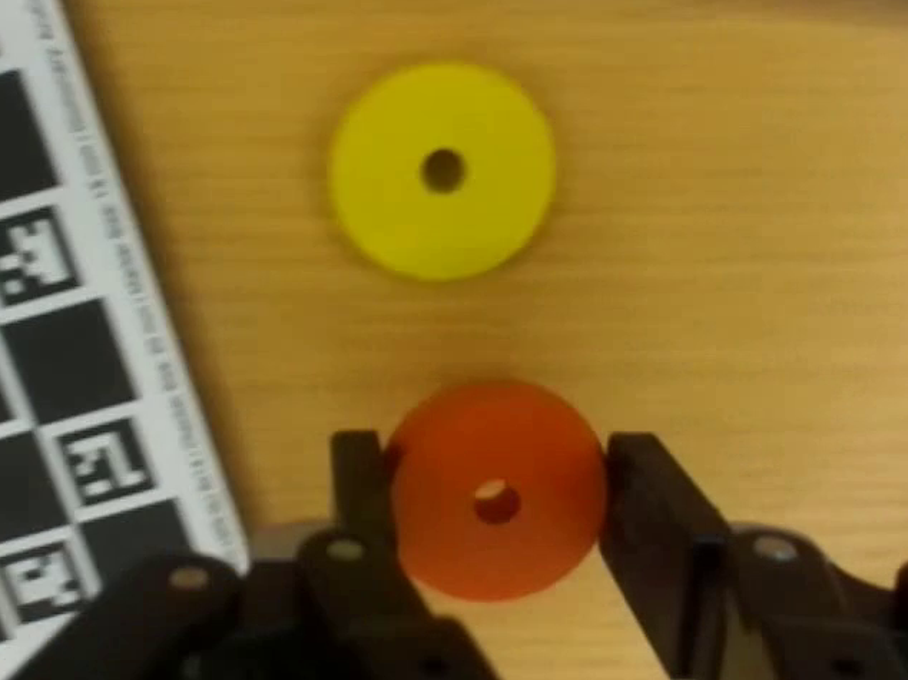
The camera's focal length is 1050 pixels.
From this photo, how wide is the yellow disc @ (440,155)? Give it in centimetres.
about 3.7 centimetres
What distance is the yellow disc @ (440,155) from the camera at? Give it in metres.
about 0.175 metres
